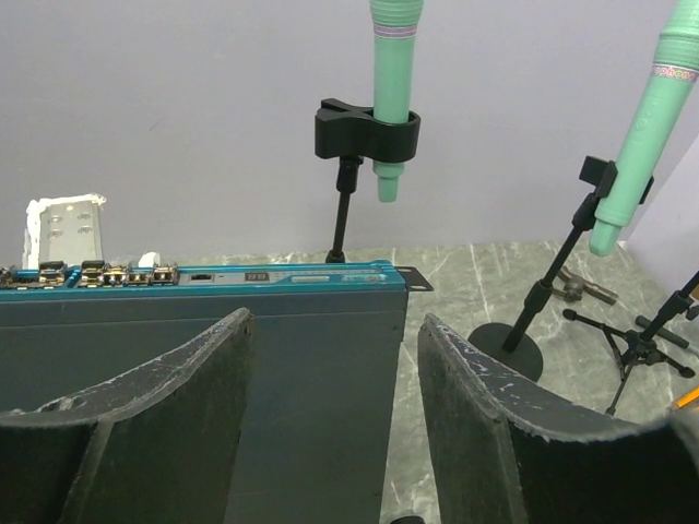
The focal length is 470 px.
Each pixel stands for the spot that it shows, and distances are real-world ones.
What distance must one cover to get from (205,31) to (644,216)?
854 mm

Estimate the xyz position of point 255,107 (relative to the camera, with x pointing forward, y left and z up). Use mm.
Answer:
(610, 122, 199)

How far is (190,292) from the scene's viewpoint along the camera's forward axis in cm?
29.0

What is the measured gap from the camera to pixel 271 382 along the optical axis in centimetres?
32.0

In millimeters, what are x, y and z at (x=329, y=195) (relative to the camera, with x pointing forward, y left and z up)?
(725, 31, 101)

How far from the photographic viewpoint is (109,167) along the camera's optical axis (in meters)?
0.62

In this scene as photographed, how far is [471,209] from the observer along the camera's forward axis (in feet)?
2.64

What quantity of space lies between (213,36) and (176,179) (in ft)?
0.65

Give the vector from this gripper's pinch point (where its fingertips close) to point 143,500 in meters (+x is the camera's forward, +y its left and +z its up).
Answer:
(-0.078, 0.027, -0.018)

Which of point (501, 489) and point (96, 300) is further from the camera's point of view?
point (96, 300)

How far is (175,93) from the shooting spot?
0.58 m

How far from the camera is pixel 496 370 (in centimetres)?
9.6

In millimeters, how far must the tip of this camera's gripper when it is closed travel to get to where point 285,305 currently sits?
158

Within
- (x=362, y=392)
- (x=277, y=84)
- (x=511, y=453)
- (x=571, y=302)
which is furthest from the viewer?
(x=571, y=302)

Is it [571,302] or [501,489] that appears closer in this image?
[501,489]

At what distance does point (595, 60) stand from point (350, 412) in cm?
62.2

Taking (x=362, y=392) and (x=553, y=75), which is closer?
(x=362, y=392)

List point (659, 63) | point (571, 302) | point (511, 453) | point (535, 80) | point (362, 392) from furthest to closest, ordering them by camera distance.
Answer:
point (571, 302) → point (535, 80) → point (659, 63) → point (362, 392) → point (511, 453)

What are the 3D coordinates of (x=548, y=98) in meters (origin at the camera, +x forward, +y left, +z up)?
(0.694, -0.296, 0.242)

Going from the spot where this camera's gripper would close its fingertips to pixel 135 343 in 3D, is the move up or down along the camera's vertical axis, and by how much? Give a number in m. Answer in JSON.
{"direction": "down", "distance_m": 0.032}

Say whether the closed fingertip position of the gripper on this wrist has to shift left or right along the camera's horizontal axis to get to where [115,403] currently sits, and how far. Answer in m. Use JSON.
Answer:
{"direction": "left", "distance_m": 0.033}

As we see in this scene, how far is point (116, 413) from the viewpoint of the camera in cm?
6.8

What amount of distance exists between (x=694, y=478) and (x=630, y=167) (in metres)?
0.46

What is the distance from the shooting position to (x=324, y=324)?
31.3 centimetres

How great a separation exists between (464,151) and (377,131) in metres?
0.33

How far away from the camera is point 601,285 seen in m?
0.83

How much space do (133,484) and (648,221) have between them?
3.443 feet
